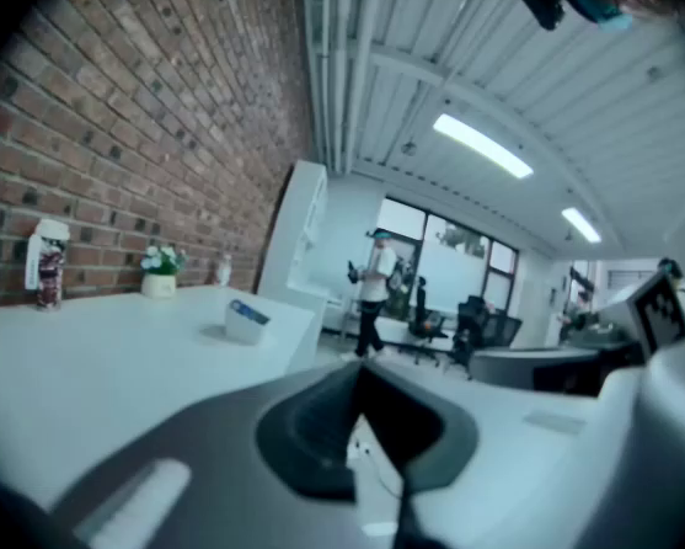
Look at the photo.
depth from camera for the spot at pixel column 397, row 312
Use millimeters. 3264 mm
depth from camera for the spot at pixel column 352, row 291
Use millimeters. 2878 mm
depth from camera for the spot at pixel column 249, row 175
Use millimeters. 1015 mm
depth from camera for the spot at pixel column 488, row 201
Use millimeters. 2778 mm
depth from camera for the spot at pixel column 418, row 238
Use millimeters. 3256 mm
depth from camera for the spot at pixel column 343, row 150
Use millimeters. 2335 mm
